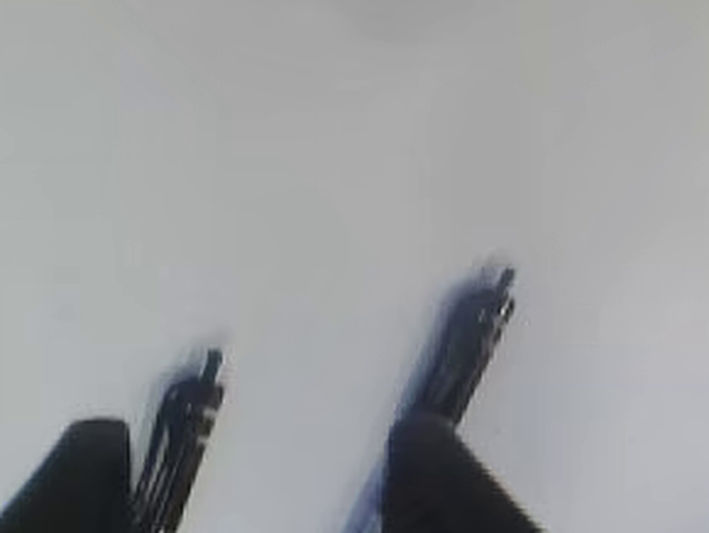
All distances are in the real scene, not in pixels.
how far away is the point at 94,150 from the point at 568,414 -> Estimated: 6.4in.
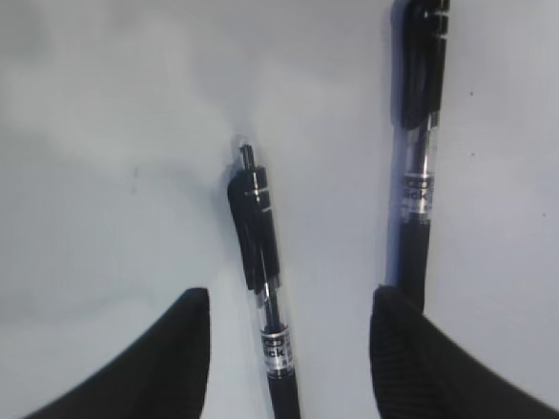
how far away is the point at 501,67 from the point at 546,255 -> Estimated: 3.1in.
